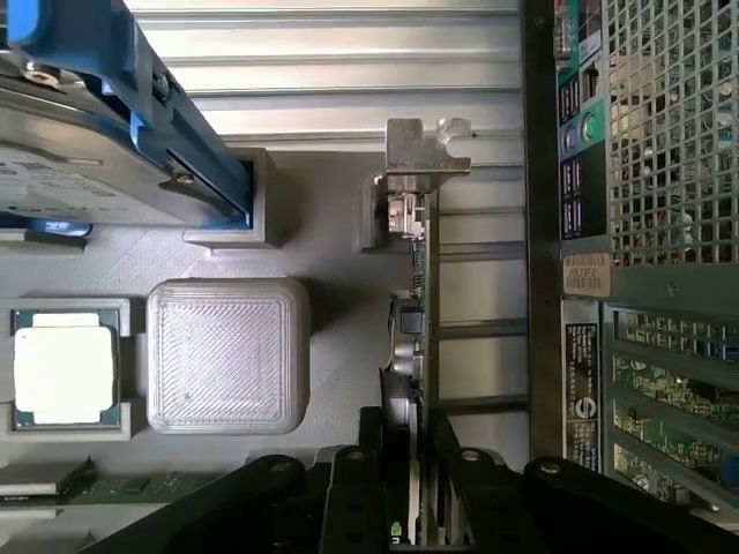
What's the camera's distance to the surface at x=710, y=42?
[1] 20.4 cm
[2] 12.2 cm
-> 2
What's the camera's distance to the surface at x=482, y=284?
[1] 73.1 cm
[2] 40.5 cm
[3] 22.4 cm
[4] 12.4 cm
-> 3
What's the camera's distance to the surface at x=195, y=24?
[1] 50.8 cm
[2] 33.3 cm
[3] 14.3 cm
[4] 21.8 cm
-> 4
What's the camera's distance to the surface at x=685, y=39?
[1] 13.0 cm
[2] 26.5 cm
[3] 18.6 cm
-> 1
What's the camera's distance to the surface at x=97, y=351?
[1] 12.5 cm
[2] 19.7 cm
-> 2
